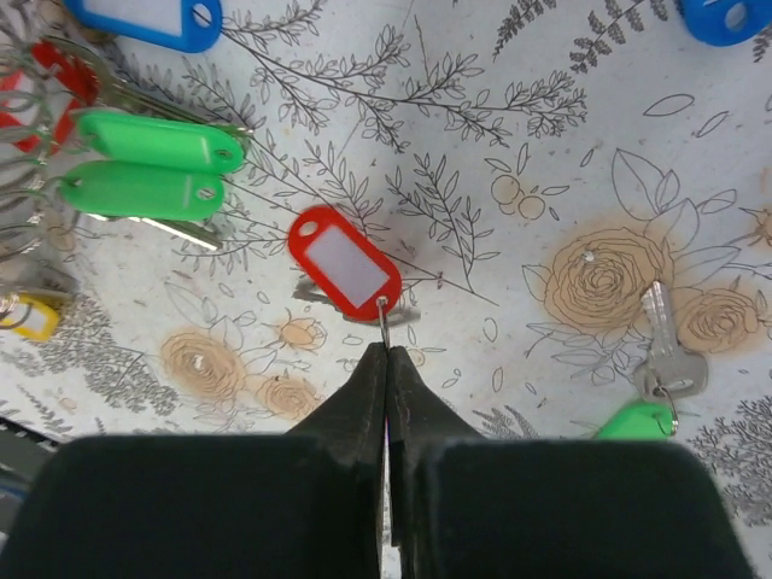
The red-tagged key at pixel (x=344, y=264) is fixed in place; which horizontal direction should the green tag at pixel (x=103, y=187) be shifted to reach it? Right
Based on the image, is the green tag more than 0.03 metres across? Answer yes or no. No
